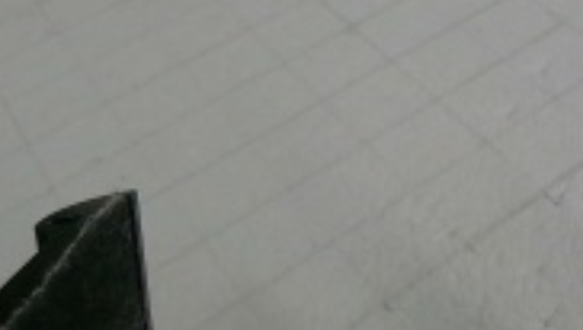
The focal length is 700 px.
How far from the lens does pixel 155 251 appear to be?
0.544ft

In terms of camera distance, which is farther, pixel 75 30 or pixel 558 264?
pixel 75 30

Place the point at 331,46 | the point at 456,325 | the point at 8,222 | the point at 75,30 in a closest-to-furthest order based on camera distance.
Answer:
the point at 456,325
the point at 8,222
the point at 331,46
the point at 75,30

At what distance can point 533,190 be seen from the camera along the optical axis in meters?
0.161

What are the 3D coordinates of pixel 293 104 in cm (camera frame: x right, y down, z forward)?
(0.1, -1.6, 19.0)

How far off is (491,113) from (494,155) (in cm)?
1.4

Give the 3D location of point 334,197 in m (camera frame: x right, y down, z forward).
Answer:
(0.011, 0.008, 0.168)

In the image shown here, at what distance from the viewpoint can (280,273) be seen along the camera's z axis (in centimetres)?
15.7

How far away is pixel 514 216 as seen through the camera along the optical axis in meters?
0.157

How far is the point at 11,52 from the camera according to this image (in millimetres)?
223

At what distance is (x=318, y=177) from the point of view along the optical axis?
0.173 metres

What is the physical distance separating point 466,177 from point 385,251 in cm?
2.8

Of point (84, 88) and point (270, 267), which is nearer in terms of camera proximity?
point (270, 267)

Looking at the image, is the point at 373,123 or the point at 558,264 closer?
the point at 558,264

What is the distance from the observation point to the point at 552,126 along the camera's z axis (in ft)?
0.565

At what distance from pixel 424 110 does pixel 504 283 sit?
55 mm

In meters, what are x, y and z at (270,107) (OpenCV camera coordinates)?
(-0.005, -0.015, 0.191)

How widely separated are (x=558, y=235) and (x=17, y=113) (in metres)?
0.150

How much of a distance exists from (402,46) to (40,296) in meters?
0.143

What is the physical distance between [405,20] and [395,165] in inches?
2.15

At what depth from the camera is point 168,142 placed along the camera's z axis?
0.618ft

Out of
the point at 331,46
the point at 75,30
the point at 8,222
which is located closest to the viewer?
the point at 8,222

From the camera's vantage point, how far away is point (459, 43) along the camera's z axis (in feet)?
0.643
